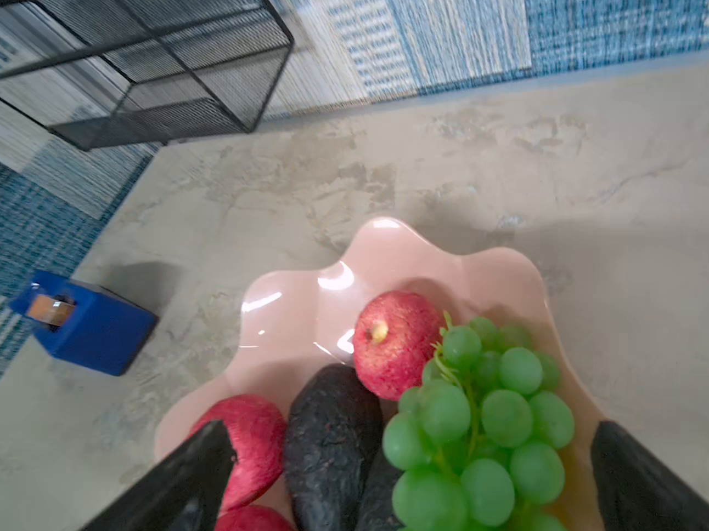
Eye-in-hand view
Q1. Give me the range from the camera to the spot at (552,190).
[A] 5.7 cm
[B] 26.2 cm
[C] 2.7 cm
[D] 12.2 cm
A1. B

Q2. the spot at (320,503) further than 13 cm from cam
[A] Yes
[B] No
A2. A

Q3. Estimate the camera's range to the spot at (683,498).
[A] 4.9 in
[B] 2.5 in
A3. B

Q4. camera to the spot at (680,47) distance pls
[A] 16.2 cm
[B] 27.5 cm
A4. B

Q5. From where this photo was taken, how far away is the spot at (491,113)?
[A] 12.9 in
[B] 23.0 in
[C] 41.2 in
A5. A

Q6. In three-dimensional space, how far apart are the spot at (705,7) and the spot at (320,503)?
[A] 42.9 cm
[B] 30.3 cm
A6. A

